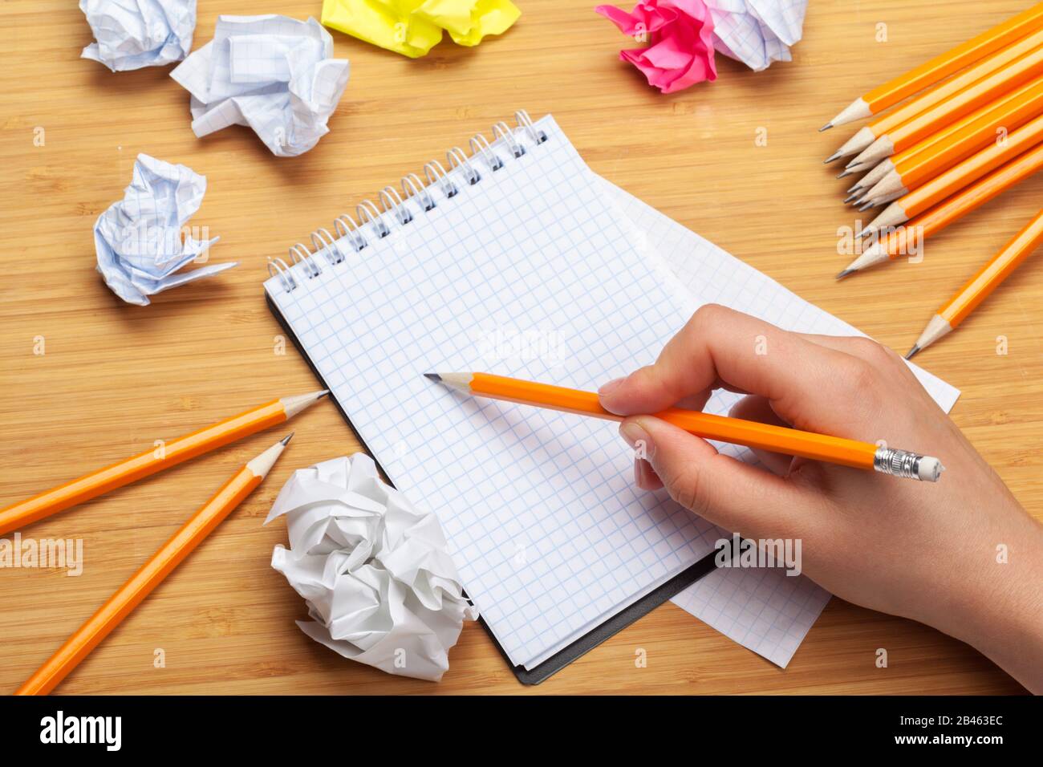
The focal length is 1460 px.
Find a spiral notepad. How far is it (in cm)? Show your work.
Location: (536, 322)
Endpoints: (437, 165), (609, 635)
Apparent size = √((609 − 437)² + (635 − 165)²) = 500 px
True size ≈ 17.4 cm
Distance from the camera = focal length × true size ÷ apparent size = 1460 × 17.4 ÷ 500 = 50.8 cm
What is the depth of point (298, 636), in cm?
48.6
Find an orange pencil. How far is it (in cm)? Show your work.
Location: (703, 427)
Endpoints: (428, 372), (941, 468)
Apparent size = √((941 − 428)² + (468 − 372)²) = 522 px
True size ≈ 16.4 cm
Distance from the camera = focal length × true size ÷ apparent size = 1460 × 16.4 ÷ 522 = 45.9 cm
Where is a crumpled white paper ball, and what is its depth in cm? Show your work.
Location: (369, 570)
Endpoints: (301, 469), (440, 676)
Apparent size = √((440 − 301)² + (676 − 469)²) = 249 px
True size ≈ 8.1 cm
Distance from the camera = focal length × true size ÷ apparent size = 1460 × 8.1 ÷ 249 = 47.5 cm
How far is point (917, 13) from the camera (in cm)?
54.2
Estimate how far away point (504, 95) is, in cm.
53.0
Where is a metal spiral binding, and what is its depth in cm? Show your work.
Location: (399, 201)
Endpoints: (270, 274), (533, 124)
Apparent size = √((533 − 270)² + (274 − 124)²) = 303 px
True size ≈ 10.7 cm
Distance from the camera = focal length × true size ÷ apparent size = 1460 × 10.7 ÷ 303 = 51.6 cm
